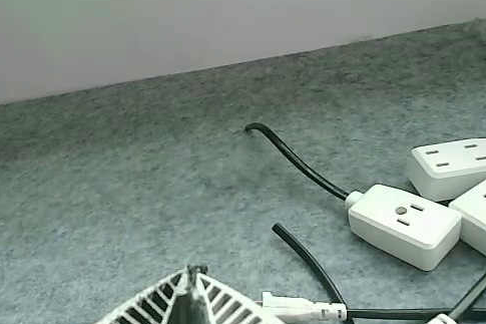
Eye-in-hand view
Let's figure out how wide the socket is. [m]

To grasp the socket, the gripper must open about 0.03 metres.

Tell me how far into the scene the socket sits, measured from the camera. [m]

The estimated depth of the socket from the camera is 0.22 metres.

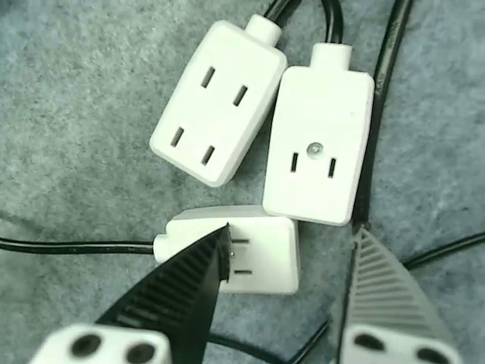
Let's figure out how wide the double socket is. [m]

To grasp the double socket, the gripper must open about 0.03 metres.

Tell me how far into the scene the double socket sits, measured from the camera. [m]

The estimated depth of the double socket from the camera is 0.10 metres.

